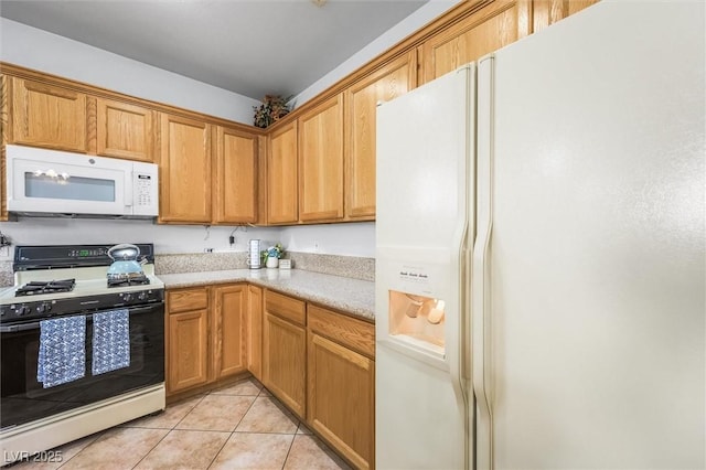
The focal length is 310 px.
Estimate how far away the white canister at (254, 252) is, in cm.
302.0
